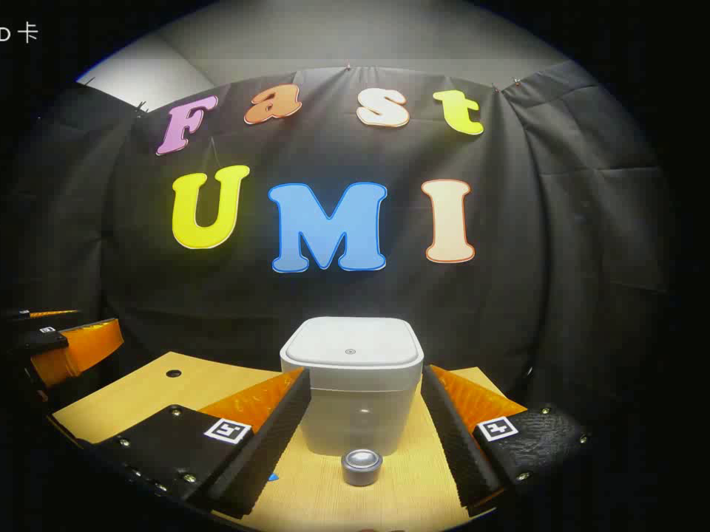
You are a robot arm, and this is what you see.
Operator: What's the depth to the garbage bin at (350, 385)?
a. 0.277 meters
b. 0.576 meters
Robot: a.
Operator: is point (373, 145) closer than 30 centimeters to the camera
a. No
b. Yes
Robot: a.
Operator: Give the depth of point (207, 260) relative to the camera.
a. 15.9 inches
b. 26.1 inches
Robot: b.
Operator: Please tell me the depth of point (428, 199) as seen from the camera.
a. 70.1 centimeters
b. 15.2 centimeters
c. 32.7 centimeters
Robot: a.
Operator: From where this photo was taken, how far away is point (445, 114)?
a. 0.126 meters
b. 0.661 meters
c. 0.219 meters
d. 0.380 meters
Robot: b.
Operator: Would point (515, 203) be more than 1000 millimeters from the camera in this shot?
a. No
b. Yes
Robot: a.
